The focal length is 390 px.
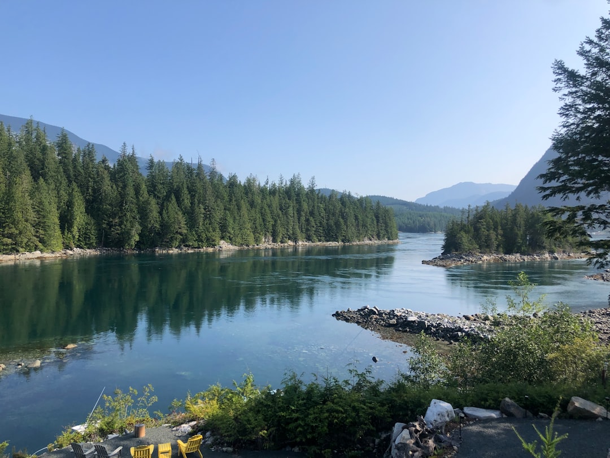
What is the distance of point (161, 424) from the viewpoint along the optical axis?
38.9ft

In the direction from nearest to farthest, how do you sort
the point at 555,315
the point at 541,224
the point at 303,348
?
1. the point at 555,315
2. the point at 541,224
3. the point at 303,348

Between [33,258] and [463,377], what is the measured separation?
68667 millimetres

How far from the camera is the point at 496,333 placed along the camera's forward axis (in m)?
13.5

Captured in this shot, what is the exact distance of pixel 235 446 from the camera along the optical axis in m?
9.77

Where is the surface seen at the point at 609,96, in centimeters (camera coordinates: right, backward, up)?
(987, -1267, 428)

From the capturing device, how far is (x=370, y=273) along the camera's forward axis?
5597 centimetres

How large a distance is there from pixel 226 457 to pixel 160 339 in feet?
54.2

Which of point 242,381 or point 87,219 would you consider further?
point 87,219

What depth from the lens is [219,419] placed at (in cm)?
1025

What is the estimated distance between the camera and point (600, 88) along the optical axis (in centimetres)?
1280

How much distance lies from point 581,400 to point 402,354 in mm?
13482

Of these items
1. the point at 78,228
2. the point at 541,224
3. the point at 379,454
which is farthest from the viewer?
the point at 78,228

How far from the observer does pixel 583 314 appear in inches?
1155

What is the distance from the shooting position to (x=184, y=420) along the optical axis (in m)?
11.8

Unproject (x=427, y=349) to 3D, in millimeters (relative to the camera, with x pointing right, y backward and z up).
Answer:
(4411, -14023, -4310)

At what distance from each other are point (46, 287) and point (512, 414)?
41.5m

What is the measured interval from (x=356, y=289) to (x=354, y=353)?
2133 centimetres

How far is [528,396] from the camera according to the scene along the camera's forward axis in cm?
933

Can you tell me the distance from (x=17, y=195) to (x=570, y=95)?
71408 millimetres

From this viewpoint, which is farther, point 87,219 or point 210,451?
point 87,219

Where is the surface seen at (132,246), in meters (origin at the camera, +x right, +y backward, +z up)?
(-35.18, -79.62, -3.63)
